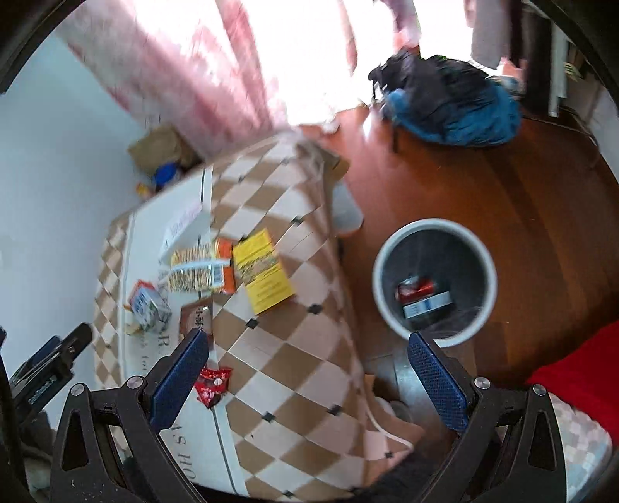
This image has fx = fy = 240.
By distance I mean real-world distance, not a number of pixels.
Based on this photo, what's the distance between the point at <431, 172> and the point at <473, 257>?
Around 49.1 centimeters.

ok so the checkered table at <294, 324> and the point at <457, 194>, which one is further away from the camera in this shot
The point at <457, 194>.

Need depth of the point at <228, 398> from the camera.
Around 25.8 centimeters.

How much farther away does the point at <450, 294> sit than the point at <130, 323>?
Around 20.0 centimeters.

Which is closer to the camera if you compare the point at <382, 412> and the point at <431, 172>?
The point at <382, 412>.

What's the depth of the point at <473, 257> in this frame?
Around 40.9 centimeters.

